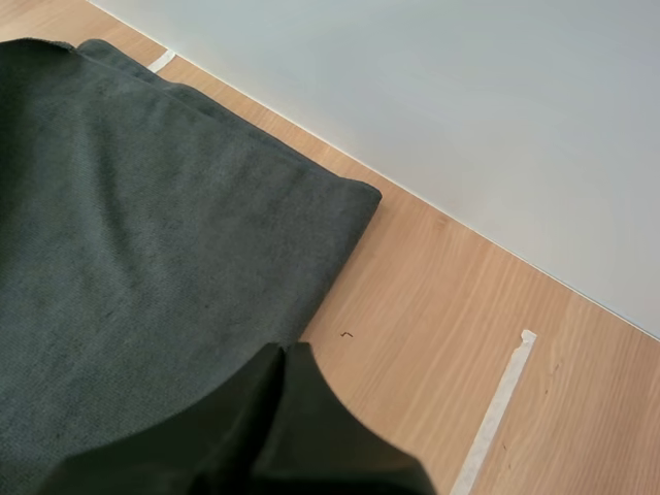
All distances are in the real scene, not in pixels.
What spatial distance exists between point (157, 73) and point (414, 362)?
0.38 metres

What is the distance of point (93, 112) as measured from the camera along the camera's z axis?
1.222ft

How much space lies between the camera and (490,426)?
0.987 ft

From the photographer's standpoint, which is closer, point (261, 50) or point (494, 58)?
point (494, 58)

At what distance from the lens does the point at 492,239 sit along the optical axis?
1.195 ft

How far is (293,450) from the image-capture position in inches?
2.30

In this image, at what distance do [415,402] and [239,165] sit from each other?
0.25 m

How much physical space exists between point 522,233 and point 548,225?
2.6 cm

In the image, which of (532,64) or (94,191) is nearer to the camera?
(532,64)

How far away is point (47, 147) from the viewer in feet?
1.16

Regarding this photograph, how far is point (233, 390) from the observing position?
0.08 meters

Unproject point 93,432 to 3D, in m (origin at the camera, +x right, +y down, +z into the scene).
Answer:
(-0.166, 0.125, 0.273)

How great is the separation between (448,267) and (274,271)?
0.15 meters

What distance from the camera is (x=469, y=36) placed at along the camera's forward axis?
0.23m

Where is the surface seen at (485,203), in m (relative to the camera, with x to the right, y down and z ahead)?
(0.127, -0.040, 0.335)

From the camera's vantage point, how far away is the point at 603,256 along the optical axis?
30.6cm

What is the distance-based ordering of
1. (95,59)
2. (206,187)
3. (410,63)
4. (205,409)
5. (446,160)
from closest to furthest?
(205,409)
(410,63)
(446,160)
(206,187)
(95,59)

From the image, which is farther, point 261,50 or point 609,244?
point 261,50

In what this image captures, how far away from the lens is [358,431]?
0.07 metres

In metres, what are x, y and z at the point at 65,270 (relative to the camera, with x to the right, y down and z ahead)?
(-0.214, 0.016, 0.314)

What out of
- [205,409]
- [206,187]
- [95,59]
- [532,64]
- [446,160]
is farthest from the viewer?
[95,59]

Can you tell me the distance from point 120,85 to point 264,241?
8.72 inches

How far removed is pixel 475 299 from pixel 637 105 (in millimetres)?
181
